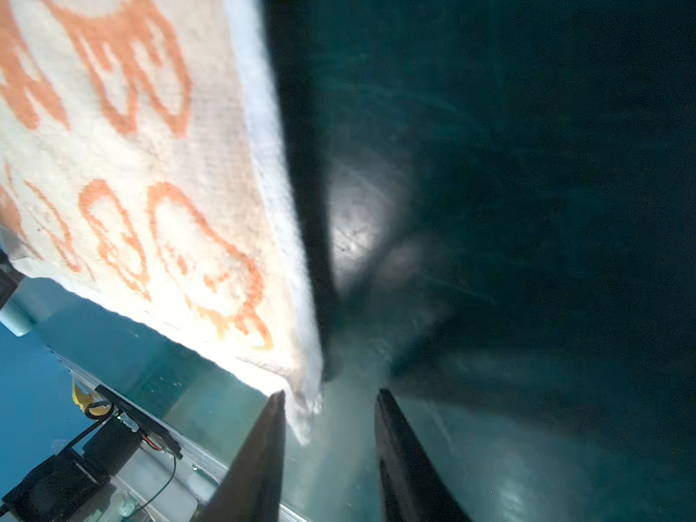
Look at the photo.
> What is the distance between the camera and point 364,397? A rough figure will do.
110 mm.
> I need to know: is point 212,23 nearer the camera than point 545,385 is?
Yes.
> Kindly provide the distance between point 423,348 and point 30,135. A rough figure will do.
152 mm.
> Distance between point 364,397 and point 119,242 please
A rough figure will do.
115 mm.
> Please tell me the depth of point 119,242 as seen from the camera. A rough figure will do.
115 mm.
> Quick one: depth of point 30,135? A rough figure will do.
96 mm.
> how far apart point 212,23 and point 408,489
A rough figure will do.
93 mm.
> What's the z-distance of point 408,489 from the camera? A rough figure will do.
64 mm.
